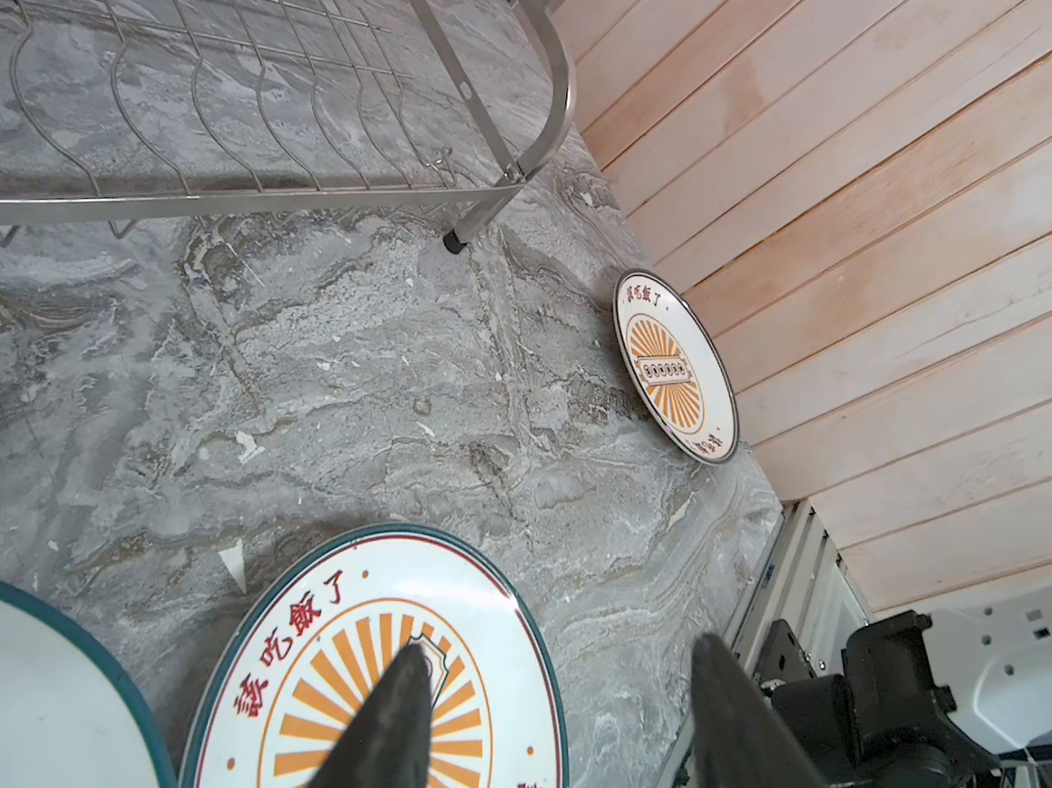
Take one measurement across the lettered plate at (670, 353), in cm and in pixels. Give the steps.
Actual size ≈ 19.3 cm
Edge pixels: (628, 272), (722, 461)
Size in the image = √((722 − 628)² + (461 − 272)²) = 211 px
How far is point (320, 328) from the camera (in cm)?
32.8
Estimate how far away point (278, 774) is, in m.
0.220
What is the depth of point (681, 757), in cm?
38.0
